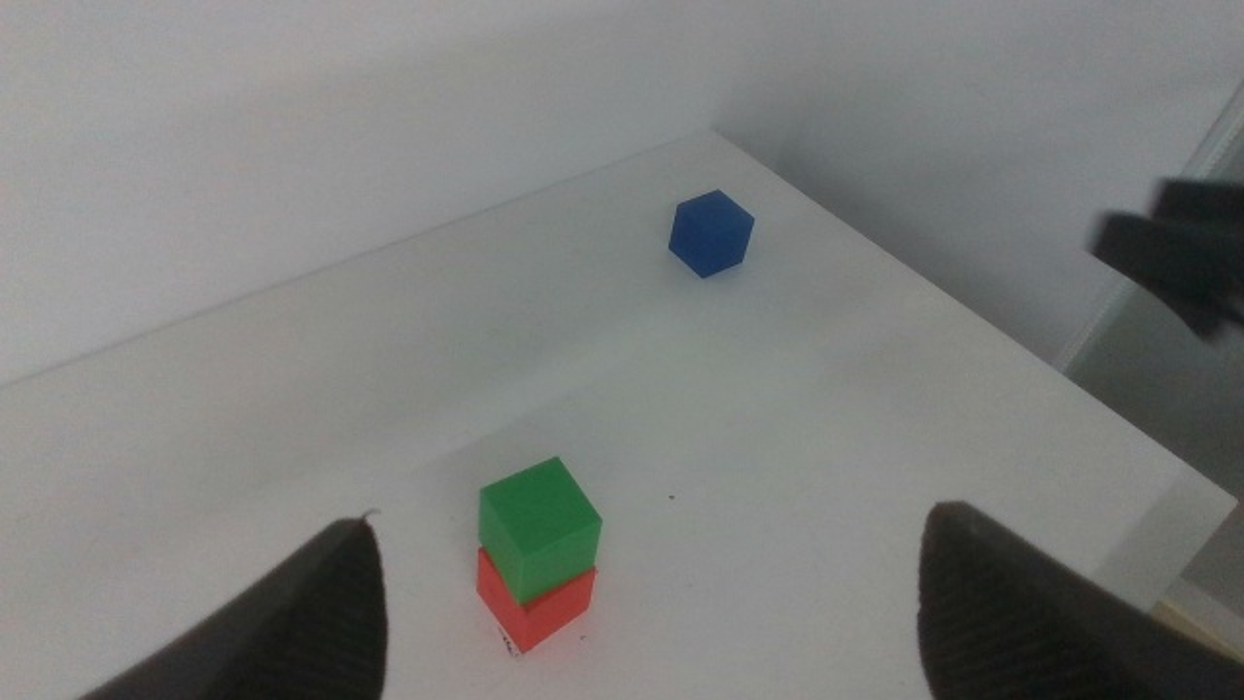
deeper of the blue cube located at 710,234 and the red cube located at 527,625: The blue cube.
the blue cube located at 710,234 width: 3 inches.
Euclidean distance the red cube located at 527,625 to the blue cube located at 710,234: 15 inches.
